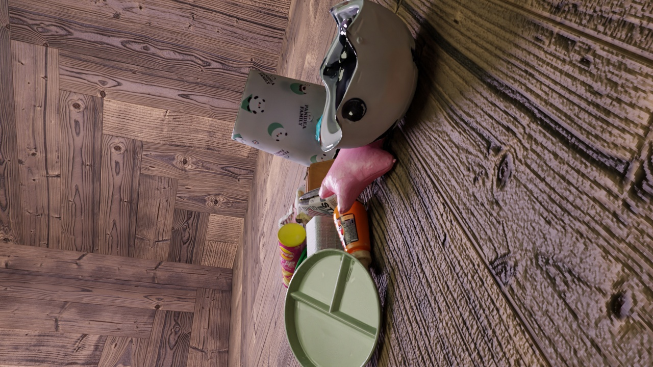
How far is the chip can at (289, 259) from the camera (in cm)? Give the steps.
Opposite edges: (282, 226), (287, 286)
Actual span across the view: about 16.0 cm
Apparent span = sqrt((287 - 282)^2 + (286 - 226)^2) = 60 px
Focal length: about 470 px
Distance from the camera = focal length * actual span / apparent span = 470 * 16.0 / 60 = 125.3 cm
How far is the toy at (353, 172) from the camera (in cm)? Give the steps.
Opposite edges: (322, 198), (382, 139)
Actual span across the view: about 15.6 cm
Apparent span = sqrt((382 - 322)^2 + (198 - 139)^2) = 84 px
Distance from the camera = focal length * actual span / apparent span = 470 * 15.6 / 84 = 87.3 cm
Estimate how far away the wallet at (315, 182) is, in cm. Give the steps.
Opposite edges: (317, 162), (317, 215)
Actual span across the view: about 12.3 cm
Apparent span = 215 - 162 = 53 px
Distance from the camera = focal length * actual span / apparent span = 470 * 12.3 / 53 = 109.1 cm
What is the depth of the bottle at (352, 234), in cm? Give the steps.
Opposite edges: (354, 201), (368, 268)
Actual span across the view: about 12.9 cm
Apparent span = sqrt((368 - 354)^2 + (268 - 201)^2) = 68 px
Distance from the camera = focal length * actual span / apparent span = 470 * 12.9 / 68 = 89.2 cm
